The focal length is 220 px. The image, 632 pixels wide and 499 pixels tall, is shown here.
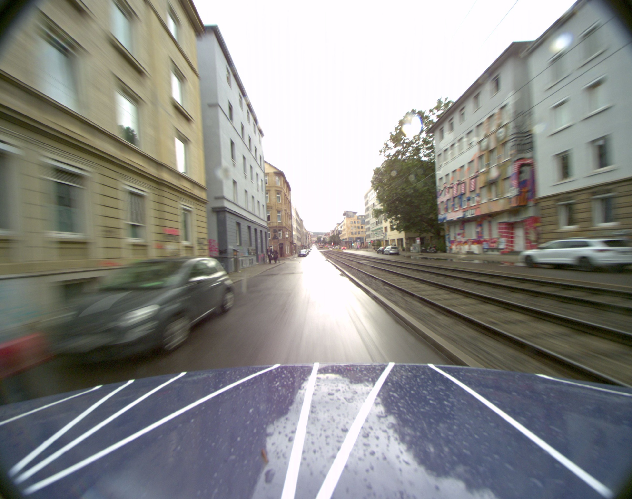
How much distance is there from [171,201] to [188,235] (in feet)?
6.92

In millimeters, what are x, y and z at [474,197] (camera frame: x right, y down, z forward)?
(17586, -6048, 24828)

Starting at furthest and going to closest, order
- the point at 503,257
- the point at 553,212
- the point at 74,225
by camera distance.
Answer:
the point at 503,257
the point at 553,212
the point at 74,225

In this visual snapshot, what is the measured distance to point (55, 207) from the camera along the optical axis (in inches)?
223

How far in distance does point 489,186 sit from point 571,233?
30.9 feet

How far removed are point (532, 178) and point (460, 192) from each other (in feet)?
25.8

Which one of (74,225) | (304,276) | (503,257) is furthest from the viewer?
(503,257)

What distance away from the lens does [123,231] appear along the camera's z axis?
7347mm

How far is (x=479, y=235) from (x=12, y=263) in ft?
106

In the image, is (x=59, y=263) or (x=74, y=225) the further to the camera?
(x=74, y=225)

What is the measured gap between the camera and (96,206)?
6482 millimetres

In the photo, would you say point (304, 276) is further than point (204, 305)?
Yes

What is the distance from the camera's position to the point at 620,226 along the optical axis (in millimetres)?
12015

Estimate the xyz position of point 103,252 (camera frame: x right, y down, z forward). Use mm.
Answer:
(-6372, 0, 6630)

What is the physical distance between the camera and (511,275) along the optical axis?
1056 centimetres

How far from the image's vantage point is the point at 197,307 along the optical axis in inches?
169

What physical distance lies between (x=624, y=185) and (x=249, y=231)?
24897mm

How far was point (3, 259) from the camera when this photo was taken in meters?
4.57

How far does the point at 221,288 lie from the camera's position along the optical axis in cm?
555

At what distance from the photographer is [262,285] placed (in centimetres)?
1080

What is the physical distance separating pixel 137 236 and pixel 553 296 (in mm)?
13789

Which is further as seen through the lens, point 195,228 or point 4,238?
point 195,228

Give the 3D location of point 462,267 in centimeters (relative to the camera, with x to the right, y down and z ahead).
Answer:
(822, 86, 1256)
